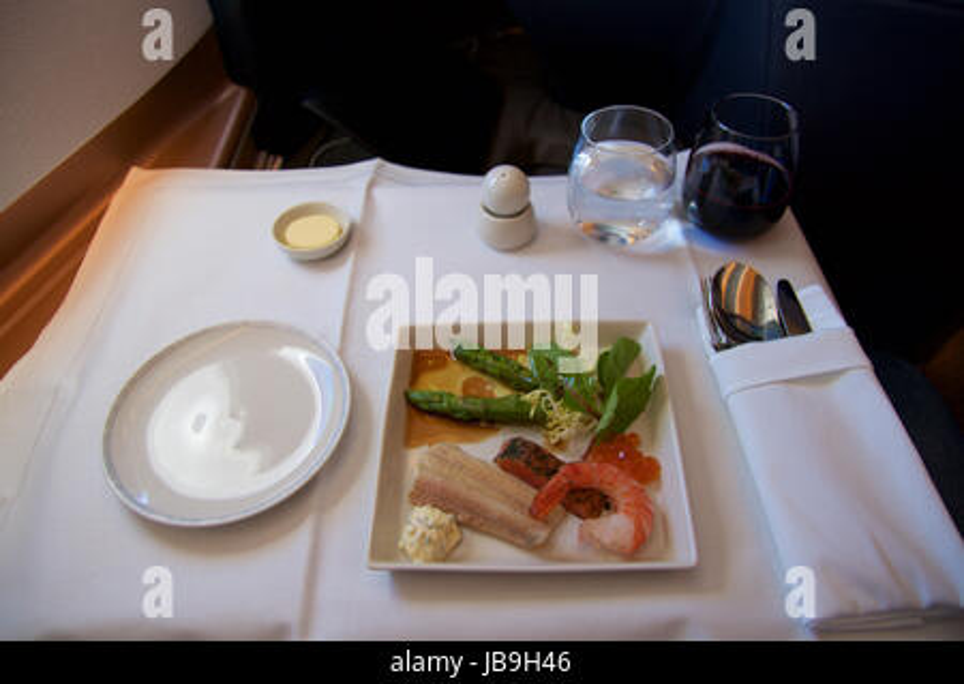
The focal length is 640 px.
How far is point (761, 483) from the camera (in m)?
0.337
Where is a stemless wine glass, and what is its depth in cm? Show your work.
Pixel: (742, 166)
Edge pixels: (718, 234), (765, 95)
Span in the image = √((765 - 718)² + (234 - 95)²) = 147 px
Physical span ≈ 10.2 cm
Depth = focal length × physical span / span in the image = 640 × 10.2 / 147 = 44.4 cm
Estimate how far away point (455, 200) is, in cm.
51.2
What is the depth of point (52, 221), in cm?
55.4
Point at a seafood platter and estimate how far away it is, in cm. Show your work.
Pixel: (532, 459)
Edge pixels: (382, 464), (678, 455)
Span in the image = √((678 - 382)² + (464 - 455)²) = 296 px
Physical span ≈ 16.5 cm
Depth = focal length × physical span / span in the image = 640 × 16.5 / 296 = 35.7 cm
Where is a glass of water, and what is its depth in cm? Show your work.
Pixel: (622, 174)
Edge pixels: (611, 241), (633, 108)
Span in the image = √((633 - 611)² + (241 - 108)²) = 135 px
Physical span ≈ 9.7 cm
Depth = focal length × physical span / span in the image = 640 × 9.7 / 135 = 46.0 cm
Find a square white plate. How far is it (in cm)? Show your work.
Pixel: (566, 537)
Edge pixels: (378, 498), (682, 477)
Span in the image = √((682 - 378)² + (498 - 477)²) = 305 px
Physical span ≈ 16.0 cm
Depth = focal length × physical span / span in the image = 640 × 16.0 / 305 = 33.6 cm
